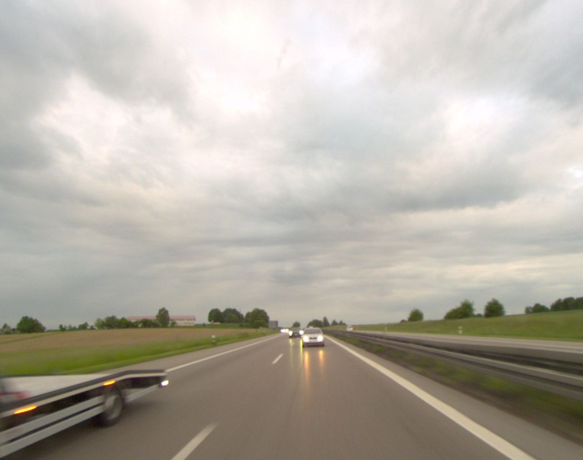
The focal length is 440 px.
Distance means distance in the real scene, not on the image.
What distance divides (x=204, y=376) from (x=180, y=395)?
4075 millimetres

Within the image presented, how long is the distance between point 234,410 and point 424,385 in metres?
5.04

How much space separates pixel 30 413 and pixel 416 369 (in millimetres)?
12202

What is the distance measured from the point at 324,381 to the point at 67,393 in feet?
24.0

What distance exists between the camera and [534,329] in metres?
42.3

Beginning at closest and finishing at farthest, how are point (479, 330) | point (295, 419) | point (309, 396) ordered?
1. point (295, 419)
2. point (309, 396)
3. point (479, 330)

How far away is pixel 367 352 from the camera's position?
2257 centimetres

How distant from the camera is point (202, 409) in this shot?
8.51m

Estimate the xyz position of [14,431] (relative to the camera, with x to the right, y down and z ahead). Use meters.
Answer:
(-2.97, 2.15, 4.50)

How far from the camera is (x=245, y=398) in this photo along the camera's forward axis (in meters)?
9.57

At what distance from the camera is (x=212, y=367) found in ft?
58.6

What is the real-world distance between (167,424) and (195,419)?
1.75ft

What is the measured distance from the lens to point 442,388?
32.2ft

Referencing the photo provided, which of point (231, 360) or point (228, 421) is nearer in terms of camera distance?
point (228, 421)

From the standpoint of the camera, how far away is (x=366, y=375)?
42.0 feet

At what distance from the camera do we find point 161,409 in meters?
8.67

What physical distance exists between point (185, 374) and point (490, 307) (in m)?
68.4

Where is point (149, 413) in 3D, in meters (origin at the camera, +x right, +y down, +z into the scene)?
(-2.83, 3.64, 8.37)

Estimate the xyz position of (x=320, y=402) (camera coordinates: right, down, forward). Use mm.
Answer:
(626, 3595, 8637)

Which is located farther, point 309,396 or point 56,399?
point 309,396

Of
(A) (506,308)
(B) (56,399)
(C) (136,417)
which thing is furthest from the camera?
(A) (506,308)

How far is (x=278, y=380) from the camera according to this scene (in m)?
12.7

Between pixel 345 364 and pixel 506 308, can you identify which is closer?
pixel 345 364
